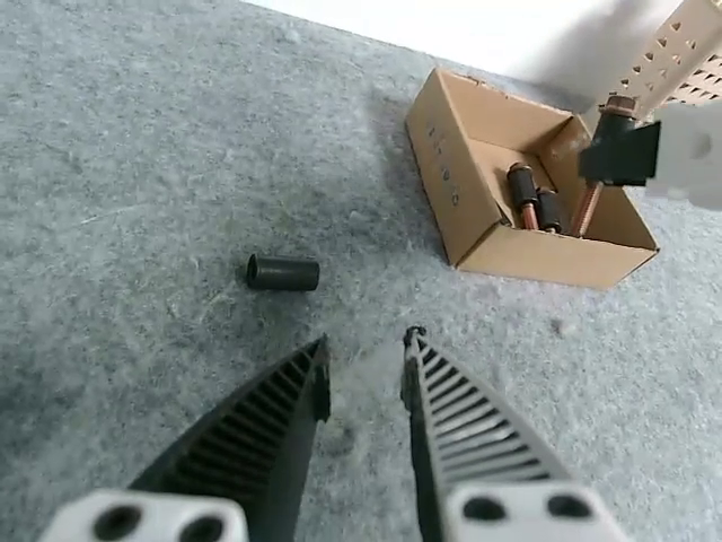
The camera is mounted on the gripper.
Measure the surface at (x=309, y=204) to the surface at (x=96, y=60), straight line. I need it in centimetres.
15.5 centimetres
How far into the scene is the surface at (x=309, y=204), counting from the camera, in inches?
12.4 inches
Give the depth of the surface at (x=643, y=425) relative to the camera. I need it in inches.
12.8 inches
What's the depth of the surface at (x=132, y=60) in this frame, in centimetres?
32.3 centimetres
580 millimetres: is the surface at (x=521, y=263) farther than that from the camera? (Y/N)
N
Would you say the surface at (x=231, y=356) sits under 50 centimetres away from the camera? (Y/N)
Y
